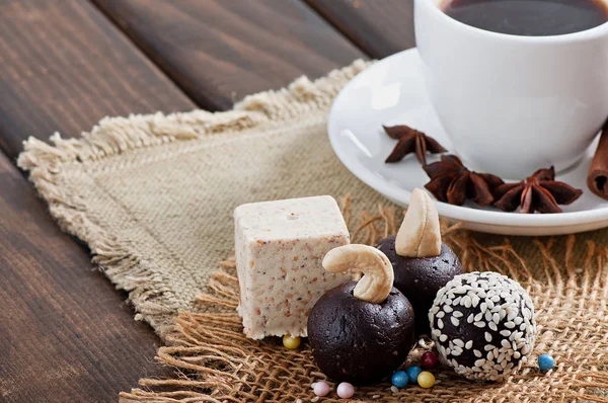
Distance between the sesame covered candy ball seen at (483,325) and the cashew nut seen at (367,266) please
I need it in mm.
36 millimeters

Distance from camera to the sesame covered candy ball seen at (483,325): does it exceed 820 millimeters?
no

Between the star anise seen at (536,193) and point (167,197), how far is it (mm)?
124 millimeters

